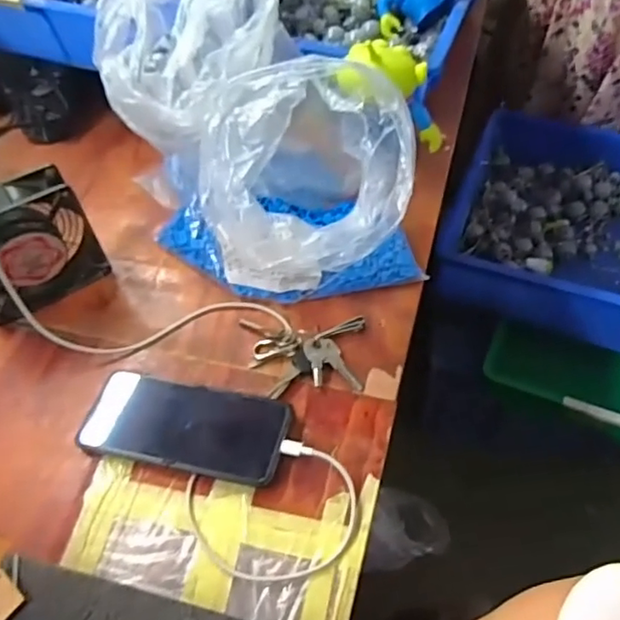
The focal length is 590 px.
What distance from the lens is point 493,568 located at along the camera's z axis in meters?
1.112

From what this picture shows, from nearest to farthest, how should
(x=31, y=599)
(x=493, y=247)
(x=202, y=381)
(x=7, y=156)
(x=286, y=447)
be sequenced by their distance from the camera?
(x=31, y=599)
(x=286, y=447)
(x=202, y=381)
(x=7, y=156)
(x=493, y=247)

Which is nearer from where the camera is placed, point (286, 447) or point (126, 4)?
point (286, 447)

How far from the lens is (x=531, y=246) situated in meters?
1.038

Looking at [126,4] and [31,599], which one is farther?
[126,4]

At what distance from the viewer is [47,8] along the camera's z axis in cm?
70.3

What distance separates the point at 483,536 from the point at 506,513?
0.066 meters

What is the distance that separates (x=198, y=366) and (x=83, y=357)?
110 mm

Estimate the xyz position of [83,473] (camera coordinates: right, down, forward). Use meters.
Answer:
(-0.185, 0.137, 0.506)

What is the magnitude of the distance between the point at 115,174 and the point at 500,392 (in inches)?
31.45

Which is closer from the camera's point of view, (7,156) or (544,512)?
(7,156)

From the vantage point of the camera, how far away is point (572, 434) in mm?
1142

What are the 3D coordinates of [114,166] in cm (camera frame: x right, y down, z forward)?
(-23.7, -17.5, 75.7)

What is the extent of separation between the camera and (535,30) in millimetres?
1117

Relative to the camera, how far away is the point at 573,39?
1062 millimetres

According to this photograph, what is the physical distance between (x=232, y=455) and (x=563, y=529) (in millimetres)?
911

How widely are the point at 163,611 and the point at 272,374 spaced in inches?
8.34

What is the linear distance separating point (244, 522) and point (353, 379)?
0.155 m

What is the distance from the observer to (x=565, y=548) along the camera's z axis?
1.123 meters

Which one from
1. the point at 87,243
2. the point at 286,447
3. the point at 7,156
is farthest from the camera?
the point at 7,156

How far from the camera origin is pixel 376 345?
56.3 centimetres

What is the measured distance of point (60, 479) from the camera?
505 millimetres

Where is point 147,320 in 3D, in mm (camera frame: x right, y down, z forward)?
(-160, 12, 611)
